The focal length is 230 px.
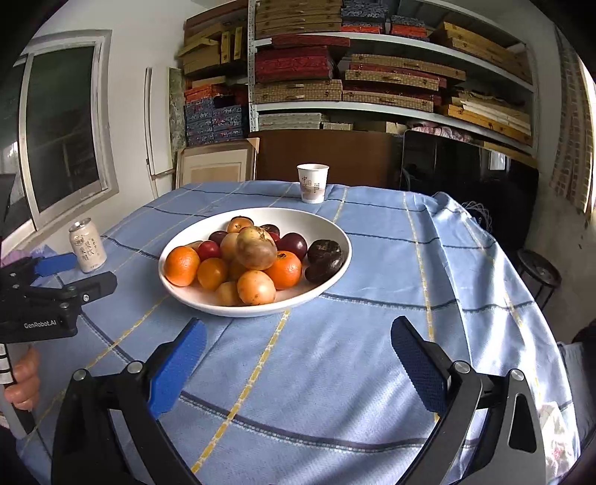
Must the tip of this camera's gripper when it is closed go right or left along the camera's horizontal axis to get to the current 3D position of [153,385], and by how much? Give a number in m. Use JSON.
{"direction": "left", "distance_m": 0.051}

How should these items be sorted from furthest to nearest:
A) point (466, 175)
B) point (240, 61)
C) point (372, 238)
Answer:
point (240, 61), point (466, 175), point (372, 238)

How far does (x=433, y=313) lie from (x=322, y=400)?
16.2cm

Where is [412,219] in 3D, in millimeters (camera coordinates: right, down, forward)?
(248, -76, 456)

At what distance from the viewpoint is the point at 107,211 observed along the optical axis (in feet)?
3.35

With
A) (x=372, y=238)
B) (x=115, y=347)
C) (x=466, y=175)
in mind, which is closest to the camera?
(x=115, y=347)

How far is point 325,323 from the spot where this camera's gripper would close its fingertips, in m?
0.11

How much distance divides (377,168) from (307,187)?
2.879 feet

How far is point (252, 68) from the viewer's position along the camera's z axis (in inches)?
41.88

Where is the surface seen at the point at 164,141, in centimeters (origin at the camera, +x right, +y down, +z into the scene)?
(-98.7, -82.3, 131.7)

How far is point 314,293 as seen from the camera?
216mm

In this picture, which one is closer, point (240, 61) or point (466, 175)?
point (466, 175)

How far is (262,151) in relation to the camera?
1.33 metres

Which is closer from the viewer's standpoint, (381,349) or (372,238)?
(381,349)

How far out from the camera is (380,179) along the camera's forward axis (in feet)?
4.01

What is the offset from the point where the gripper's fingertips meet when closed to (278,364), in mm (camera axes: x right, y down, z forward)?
(-20, 62, 61)

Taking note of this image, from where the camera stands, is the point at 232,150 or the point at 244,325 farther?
the point at 232,150

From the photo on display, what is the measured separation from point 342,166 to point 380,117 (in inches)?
16.61

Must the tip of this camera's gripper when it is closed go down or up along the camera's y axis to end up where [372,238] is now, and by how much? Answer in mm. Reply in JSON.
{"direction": "up", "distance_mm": 64}

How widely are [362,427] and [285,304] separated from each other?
0.416ft

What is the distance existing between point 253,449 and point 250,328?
12.4 centimetres

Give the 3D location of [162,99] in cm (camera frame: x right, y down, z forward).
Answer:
(-97.7, -109.9, 113.7)

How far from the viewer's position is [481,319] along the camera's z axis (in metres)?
0.20

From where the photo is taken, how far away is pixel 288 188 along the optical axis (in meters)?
0.62

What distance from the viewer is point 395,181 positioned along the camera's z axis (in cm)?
119.7

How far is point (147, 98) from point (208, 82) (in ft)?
1.59

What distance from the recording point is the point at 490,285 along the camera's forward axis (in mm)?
244
